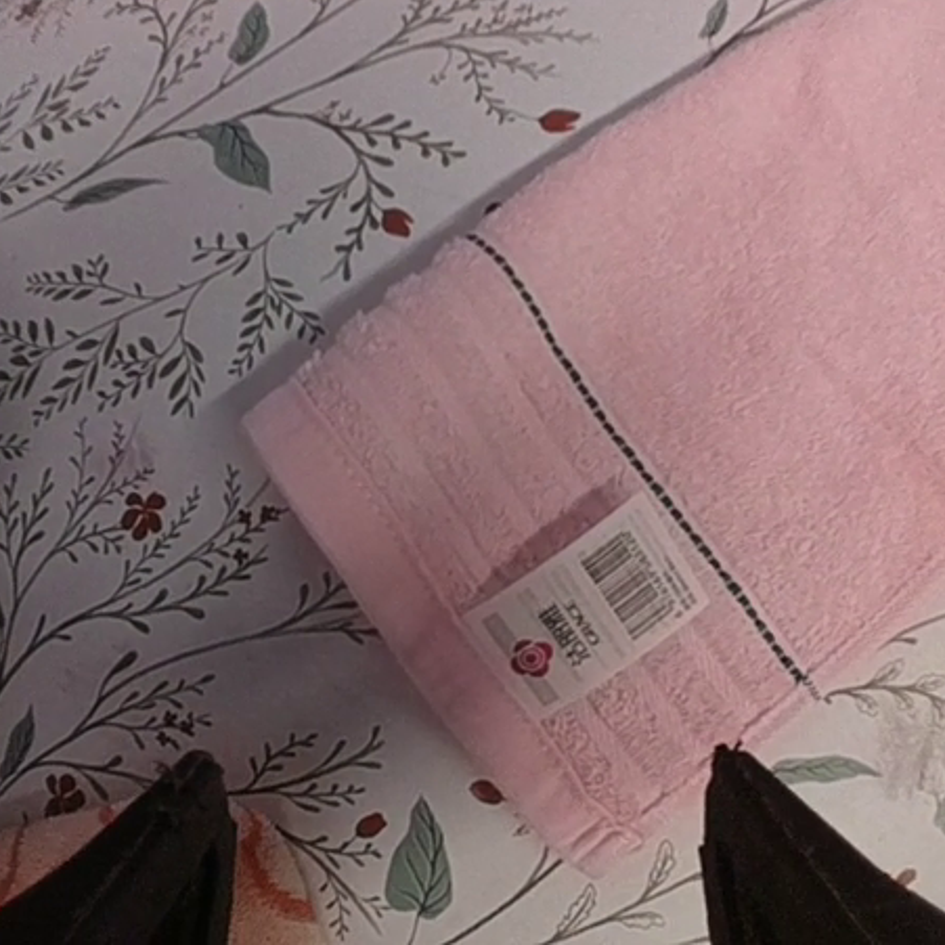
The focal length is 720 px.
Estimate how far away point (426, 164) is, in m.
0.197
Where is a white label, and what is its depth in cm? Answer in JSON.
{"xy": [585, 612], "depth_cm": 15.5}
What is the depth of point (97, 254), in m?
0.205
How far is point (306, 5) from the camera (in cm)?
21.8
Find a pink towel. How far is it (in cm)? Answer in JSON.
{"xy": [809, 359], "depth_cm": 17.1}
